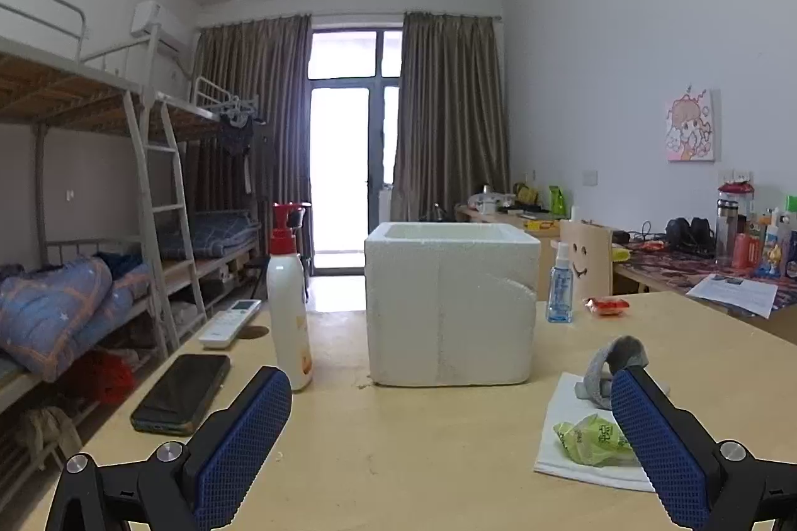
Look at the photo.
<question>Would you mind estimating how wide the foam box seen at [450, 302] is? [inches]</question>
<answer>The foam box seen at [450, 302]: about 6.8 in.</answer>
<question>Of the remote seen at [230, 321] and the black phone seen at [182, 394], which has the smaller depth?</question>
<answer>the black phone</answer>
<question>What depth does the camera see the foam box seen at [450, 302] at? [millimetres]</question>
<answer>The depth is 386 mm.</answer>
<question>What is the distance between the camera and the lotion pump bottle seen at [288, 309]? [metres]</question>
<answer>Roughly 0.367 m.</answer>
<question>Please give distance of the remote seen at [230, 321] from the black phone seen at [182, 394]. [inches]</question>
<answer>Roughly 8.3 in.</answer>
